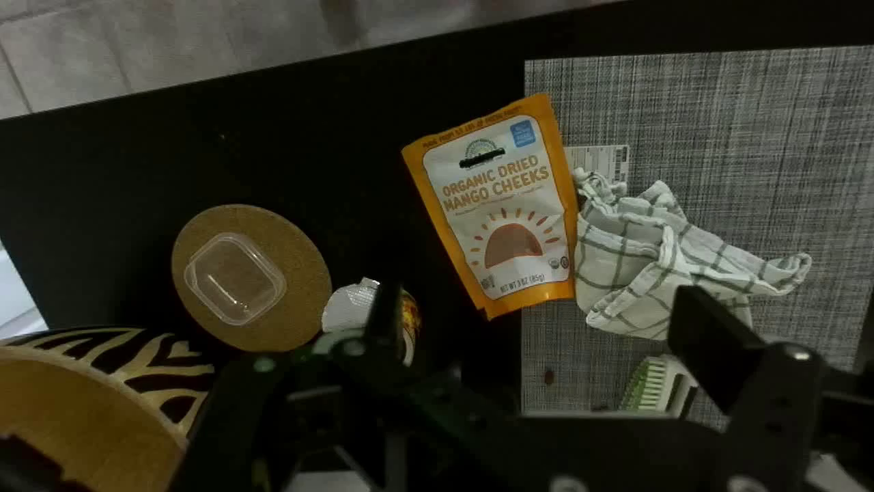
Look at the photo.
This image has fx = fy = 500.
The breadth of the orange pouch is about 13.7cm.
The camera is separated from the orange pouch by 46.8cm.
